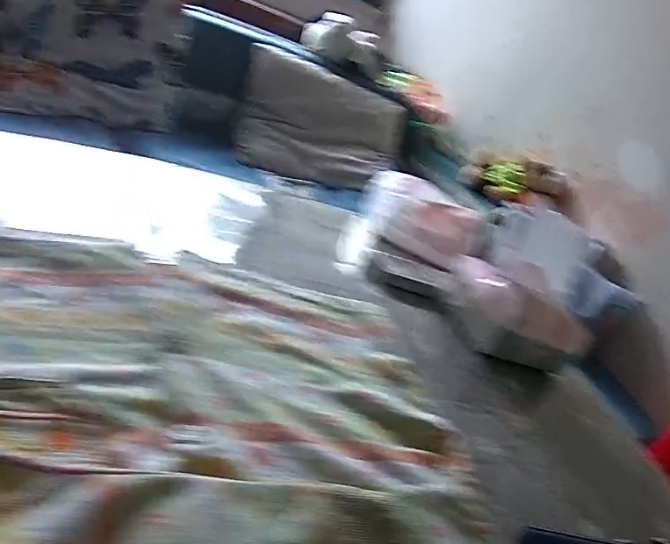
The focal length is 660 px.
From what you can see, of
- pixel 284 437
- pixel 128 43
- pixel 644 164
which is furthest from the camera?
pixel 644 164

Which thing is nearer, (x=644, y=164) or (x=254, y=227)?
(x=254, y=227)

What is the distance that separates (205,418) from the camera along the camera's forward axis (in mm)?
291

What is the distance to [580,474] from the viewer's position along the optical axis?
1.520ft

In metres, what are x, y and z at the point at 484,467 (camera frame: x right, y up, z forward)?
(0.097, -0.119, 0.394)

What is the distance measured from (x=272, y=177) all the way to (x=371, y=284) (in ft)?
4.542

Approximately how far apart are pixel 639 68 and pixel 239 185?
1936 millimetres

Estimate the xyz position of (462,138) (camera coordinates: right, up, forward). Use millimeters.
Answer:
(523, 560, 2615)

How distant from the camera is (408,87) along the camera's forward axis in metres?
2.591

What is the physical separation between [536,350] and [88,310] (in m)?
0.398

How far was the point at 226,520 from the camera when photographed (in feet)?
0.733

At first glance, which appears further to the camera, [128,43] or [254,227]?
[128,43]

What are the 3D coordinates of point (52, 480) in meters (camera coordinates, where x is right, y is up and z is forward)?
(-0.101, -0.073, 0.210)

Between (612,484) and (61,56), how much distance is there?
1728mm

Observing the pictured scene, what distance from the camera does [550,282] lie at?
0.617m

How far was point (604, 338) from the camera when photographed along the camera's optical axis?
1.904 metres

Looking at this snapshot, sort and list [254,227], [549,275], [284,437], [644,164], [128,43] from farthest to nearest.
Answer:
[644,164] → [128,43] → [549,275] → [254,227] → [284,437]

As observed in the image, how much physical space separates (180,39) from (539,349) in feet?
5.356

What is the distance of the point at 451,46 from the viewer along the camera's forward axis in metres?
2.763

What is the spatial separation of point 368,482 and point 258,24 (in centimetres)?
236.8

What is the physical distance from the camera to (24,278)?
32.7 centimetres

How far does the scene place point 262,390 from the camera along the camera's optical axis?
334 mm
